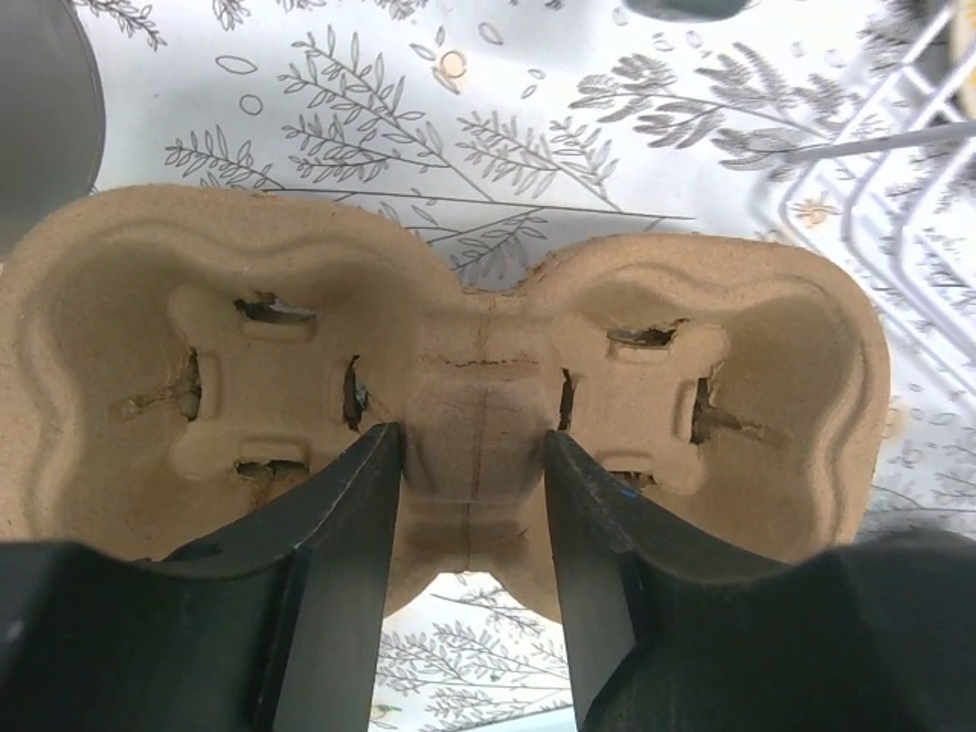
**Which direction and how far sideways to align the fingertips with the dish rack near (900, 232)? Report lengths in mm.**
right by 153

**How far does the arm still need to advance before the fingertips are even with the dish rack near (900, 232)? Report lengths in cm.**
9.4

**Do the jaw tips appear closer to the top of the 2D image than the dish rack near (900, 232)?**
no

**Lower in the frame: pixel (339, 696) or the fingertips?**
pixel (339, 696)

